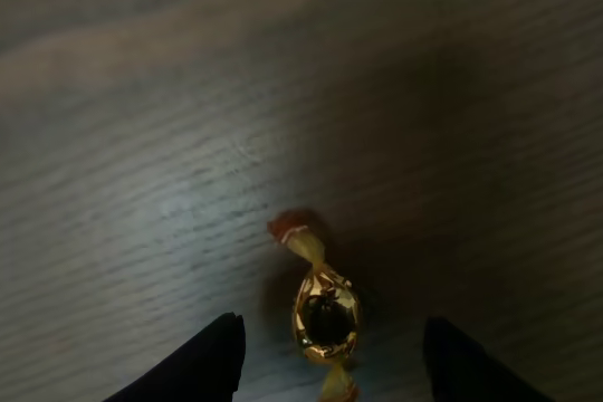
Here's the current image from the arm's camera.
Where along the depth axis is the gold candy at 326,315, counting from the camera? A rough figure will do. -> 4 inches
